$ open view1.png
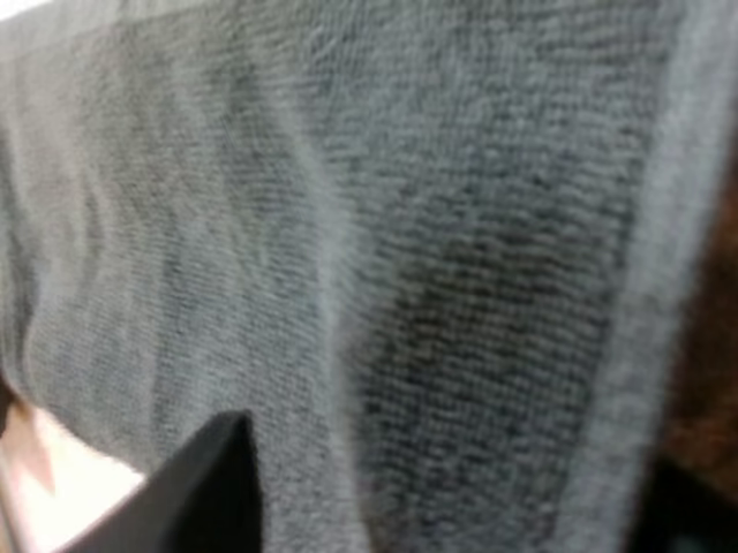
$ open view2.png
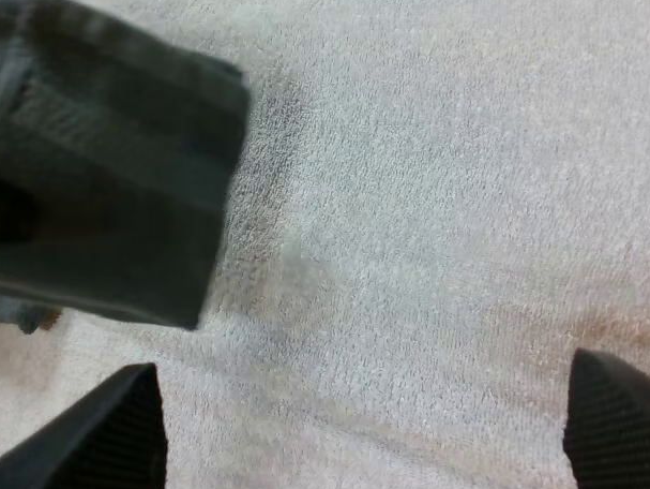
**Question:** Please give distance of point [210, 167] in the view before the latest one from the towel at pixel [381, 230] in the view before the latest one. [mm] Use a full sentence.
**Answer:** The 3D distance between point [210, 167] in the view before the latest one and the towel at pixel [381, 230] in the view before the latest one comes to 67 millimeters.

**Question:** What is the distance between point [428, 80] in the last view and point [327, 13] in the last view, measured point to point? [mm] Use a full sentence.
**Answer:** In the real scene, point [428, 80] in the last view and point [327, 13] in the last view are separated by 96 millimeters, point to point.

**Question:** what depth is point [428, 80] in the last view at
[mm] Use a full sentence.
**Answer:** From where the picture was taken, point [428, 80] in the last view is about 397 millimeters away.

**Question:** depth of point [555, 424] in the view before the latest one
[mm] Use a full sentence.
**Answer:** The depth of point [555, 424] in the view before the latest one is 106 millimeters.

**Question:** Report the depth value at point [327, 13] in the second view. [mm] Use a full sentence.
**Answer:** The camera is separated from point [327, 13] in the second view by 445 millimeters.

